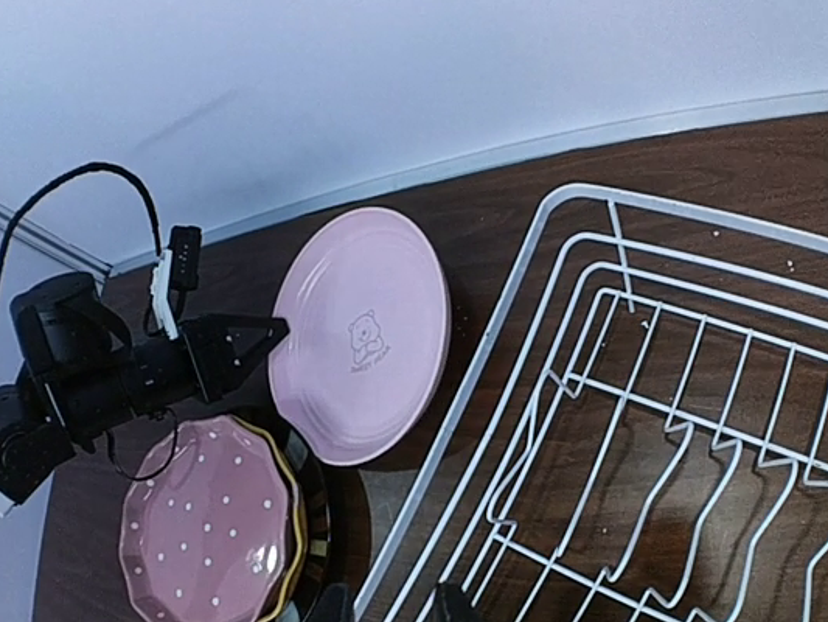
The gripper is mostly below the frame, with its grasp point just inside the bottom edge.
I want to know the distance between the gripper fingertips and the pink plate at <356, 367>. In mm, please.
331 mm
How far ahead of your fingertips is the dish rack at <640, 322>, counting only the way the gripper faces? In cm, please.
23.7 cm
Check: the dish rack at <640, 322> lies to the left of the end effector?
No
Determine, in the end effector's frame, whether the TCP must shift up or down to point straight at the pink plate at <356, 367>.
Down
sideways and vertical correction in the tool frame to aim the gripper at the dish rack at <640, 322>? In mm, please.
170 mm right; 41 mm down
